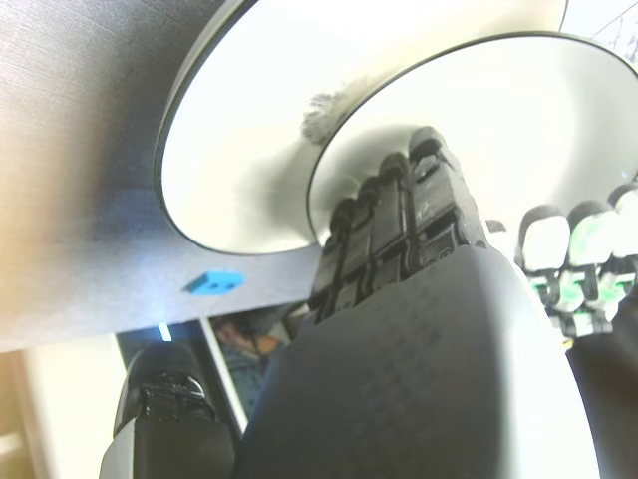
Question: Looking at this photo, what's the depth of the surface at (x=150, y=195)?
Answer: Approx. 6.1 in.

Question: In terms of depth, which comes first from the camera: the surface at (x=104, y=15) or the surface at (x=8, y=300)?
Answer: The surface at (x=104, y=15).

Question: Is it more than 7 in from the camera to the surface at (x=191, y=272)?
Answer: Yes.

Question: Report the depth value at the surface at (x=224, y=408).
Answer: Approx. 21.0 in.

Question: Compare the depth of the surface at (x=21, y=239) and the surface at (x=163, y=49); which is closer to the camera?
Answer: The surface at (x=163, y=49).

Question: Distance of the surface at (x=104, y=15) relative to the surface at (x=163, y=49)?
Answer: Approx. 0.7 in.

Question: Please compute the straight-line distance between the surface at (x=191, y=272) and the surface at (x=224, y=408).
Answer: Approx. 14.9 in.

